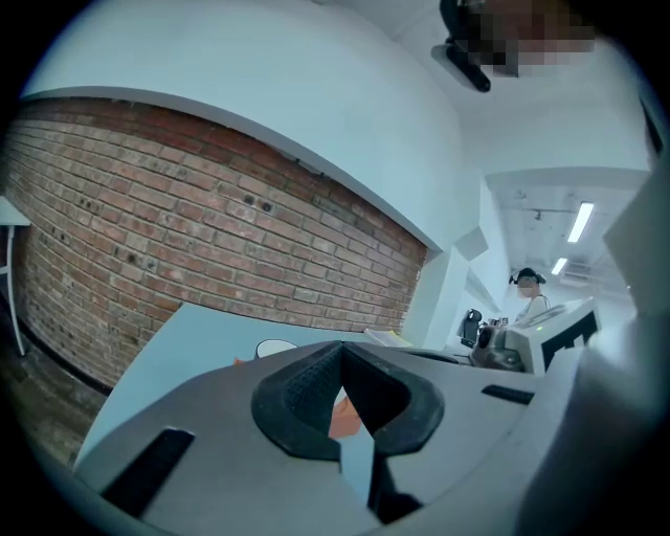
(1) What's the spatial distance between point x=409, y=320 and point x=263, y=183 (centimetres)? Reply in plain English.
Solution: The Euclidean distance from point x=409, y=320 to point x=263, y=183 measures 114.3 cm.
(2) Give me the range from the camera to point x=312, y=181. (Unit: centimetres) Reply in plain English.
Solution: The camera is separated from point x=312, y=181 by 61.4 cm.
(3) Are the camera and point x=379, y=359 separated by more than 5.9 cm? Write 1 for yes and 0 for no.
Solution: 1
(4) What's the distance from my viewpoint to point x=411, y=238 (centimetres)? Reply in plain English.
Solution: The distance from the camera to point x=411, y=238 is 95.7 cm.
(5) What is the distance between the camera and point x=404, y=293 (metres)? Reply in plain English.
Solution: In camera coordinates, point x=404, y=293 has a depth of 0.991 m.
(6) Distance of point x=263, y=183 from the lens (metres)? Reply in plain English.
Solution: Point x=263, y=183 is at a depth of 0.525 m.
